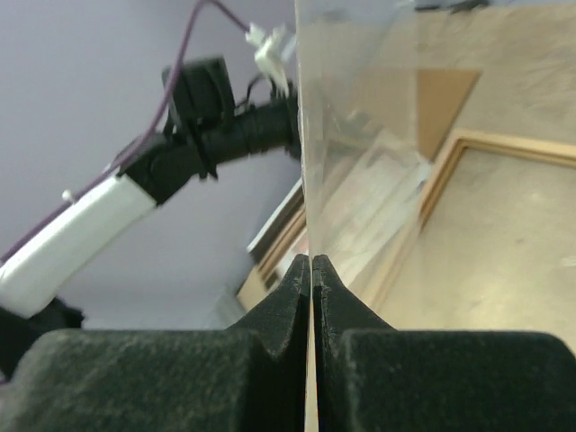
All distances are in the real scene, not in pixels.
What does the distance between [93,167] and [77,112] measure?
0.093 metres

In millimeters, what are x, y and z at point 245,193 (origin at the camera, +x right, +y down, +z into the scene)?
(-91, -47, 853)

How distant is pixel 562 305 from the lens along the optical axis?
0.396 m

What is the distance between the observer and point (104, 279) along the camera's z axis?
0.781 metres

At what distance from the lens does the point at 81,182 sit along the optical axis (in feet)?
2.298

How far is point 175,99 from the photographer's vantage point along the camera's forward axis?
41.9 centimetres

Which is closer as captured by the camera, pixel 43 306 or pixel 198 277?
pixel 43 306

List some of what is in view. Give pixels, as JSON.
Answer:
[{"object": "clear pane", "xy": [359, 135]}]

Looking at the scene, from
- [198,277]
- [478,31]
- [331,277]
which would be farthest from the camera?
[198,277]

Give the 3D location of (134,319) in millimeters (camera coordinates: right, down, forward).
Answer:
(-323, 218, 842)

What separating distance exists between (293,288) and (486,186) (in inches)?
19.42

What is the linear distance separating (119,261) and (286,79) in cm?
52.0

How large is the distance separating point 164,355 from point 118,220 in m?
0.441

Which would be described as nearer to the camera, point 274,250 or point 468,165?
point 468,165

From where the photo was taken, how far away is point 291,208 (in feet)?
2.789

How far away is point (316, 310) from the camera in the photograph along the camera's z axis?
0.093 meters

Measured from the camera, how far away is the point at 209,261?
87.4 centimetres

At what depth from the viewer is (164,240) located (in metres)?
0.808
